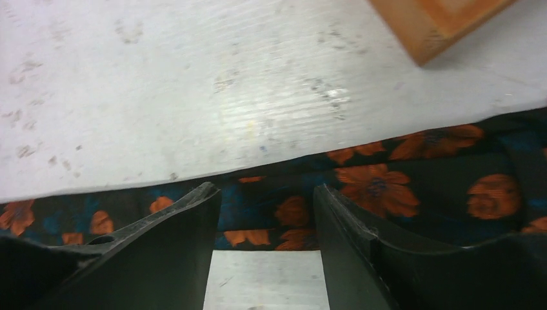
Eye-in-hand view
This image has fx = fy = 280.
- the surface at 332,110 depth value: 16 centimetres
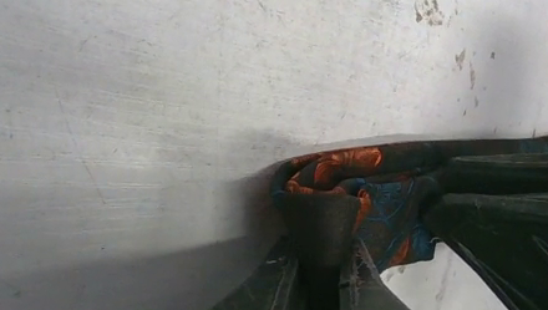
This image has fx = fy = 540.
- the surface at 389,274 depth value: 21 centimetres
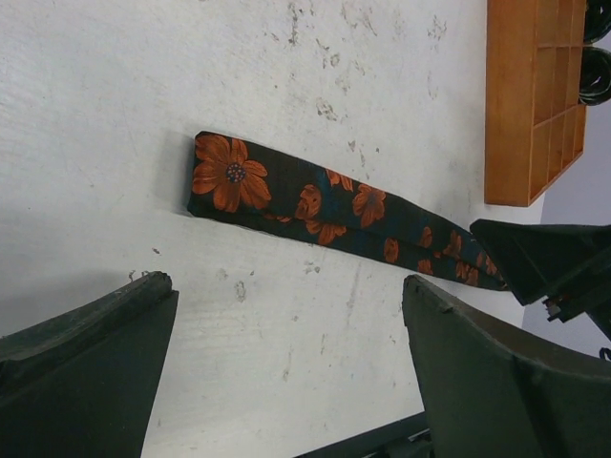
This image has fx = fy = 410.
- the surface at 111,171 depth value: 16 centimetres
